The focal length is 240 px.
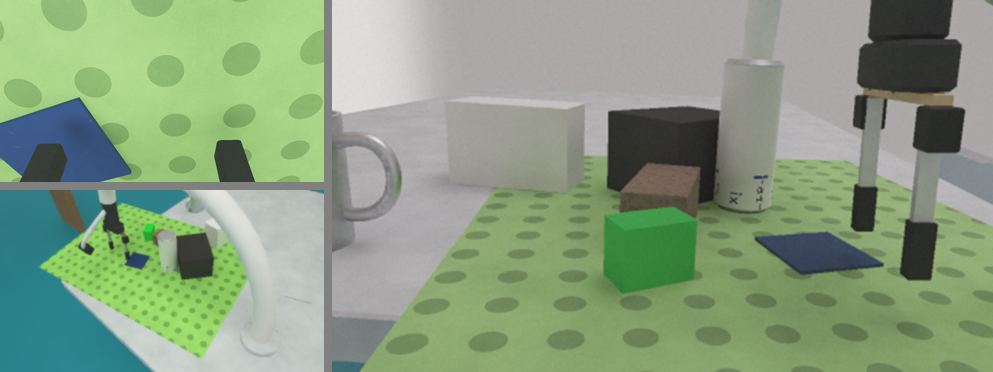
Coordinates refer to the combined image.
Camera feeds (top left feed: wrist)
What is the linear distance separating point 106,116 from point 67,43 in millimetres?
45

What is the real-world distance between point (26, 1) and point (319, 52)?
0.131 metres

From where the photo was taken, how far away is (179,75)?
119 millimetres

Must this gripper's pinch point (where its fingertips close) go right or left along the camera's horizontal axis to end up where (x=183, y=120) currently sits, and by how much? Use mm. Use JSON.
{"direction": "right", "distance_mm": 23}

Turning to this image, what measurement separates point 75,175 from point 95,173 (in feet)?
0.043

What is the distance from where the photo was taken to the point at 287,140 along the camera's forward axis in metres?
0.149

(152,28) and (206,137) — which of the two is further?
(206,137)

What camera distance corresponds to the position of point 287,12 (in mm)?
103

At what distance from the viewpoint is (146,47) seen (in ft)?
0.361

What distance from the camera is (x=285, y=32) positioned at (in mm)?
108

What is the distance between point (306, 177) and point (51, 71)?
18.0 cm

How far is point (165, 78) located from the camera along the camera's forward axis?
0.120m

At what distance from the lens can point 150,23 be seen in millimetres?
103

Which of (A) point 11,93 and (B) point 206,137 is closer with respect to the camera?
(A) point 11,93

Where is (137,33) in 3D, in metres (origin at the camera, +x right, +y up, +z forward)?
(-0.010, 0.025, 0.106)

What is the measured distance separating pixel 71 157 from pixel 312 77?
5.58 inches

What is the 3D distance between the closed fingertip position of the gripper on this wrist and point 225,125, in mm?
54

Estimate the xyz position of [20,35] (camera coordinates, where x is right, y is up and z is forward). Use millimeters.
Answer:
(-61, 24, 105)

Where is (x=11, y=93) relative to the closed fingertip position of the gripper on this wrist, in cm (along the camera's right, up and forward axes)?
(-6.6, 2.7, 0.8)

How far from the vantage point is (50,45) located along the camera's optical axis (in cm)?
10.8

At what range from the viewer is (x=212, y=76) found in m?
0.120

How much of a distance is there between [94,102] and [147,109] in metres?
0.028

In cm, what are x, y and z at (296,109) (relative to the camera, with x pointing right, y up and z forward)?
(7.5, -1.1, 13.5)

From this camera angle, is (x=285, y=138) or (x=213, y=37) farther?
(x=285, y=138)
